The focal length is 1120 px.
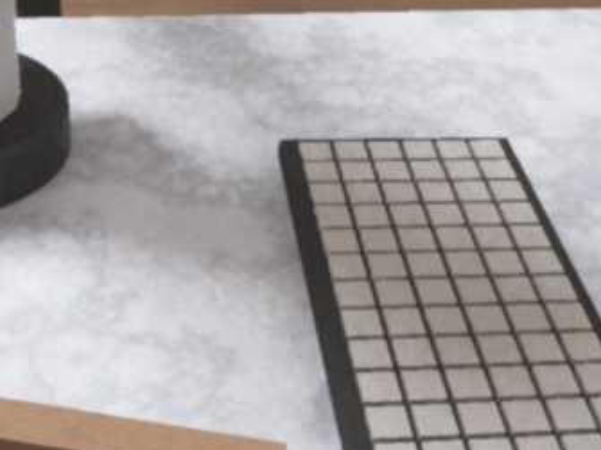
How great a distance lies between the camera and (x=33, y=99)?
0.582 meters

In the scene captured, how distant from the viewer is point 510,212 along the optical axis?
0.569 meters

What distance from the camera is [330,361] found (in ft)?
1.578

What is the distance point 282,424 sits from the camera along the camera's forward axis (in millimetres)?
468
